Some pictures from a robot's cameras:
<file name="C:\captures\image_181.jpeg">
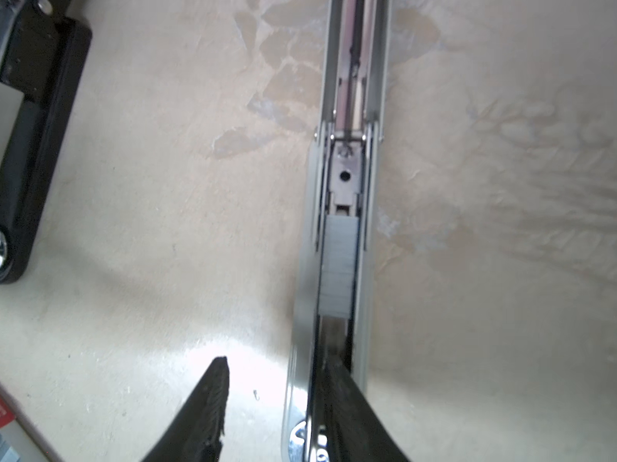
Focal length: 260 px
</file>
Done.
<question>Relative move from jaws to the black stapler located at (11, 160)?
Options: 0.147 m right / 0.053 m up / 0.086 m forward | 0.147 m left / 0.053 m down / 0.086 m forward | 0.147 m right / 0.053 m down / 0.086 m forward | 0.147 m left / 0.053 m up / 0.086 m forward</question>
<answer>0.147 m left / 0.053 m up / 0.086 m forward</answer>
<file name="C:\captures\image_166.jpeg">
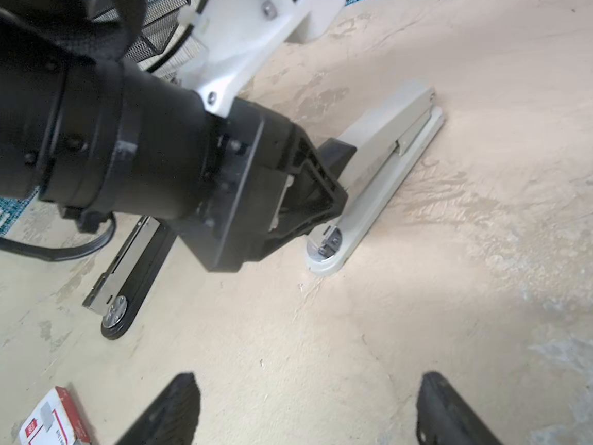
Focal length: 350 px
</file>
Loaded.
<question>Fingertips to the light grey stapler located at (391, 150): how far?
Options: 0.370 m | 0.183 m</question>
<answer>0.183 m</answer>
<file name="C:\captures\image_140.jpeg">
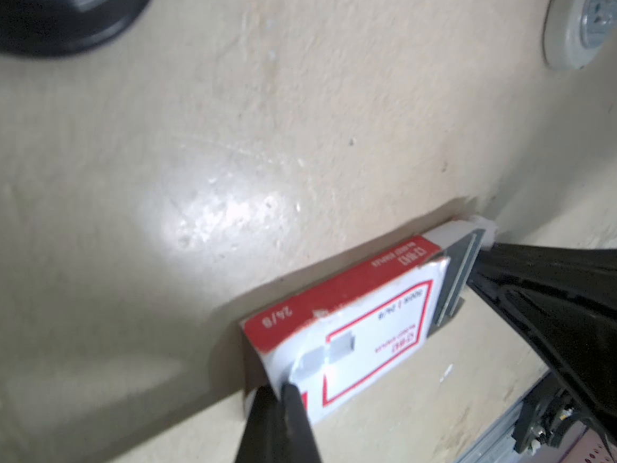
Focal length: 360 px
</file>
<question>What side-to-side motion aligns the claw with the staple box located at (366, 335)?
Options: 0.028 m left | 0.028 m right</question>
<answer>0.028 m right</answer>
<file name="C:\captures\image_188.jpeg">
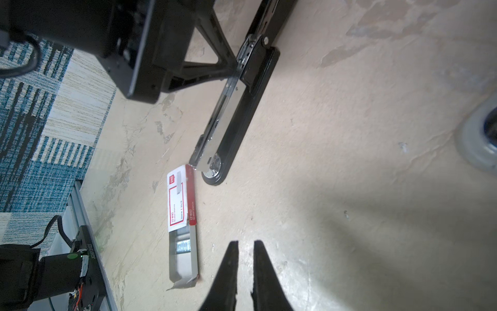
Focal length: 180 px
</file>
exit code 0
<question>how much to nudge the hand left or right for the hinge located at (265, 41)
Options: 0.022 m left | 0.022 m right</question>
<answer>0.022 m right</answer>
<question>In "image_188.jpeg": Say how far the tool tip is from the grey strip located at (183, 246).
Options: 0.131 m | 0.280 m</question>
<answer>0.131 m</answer>
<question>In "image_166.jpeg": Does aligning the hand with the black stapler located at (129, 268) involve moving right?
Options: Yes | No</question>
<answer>No</answer>
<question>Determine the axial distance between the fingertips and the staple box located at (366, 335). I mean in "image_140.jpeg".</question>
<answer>0.016 m</answer>
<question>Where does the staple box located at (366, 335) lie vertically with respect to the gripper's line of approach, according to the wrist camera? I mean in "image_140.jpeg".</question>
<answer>0.007 m up</answer>
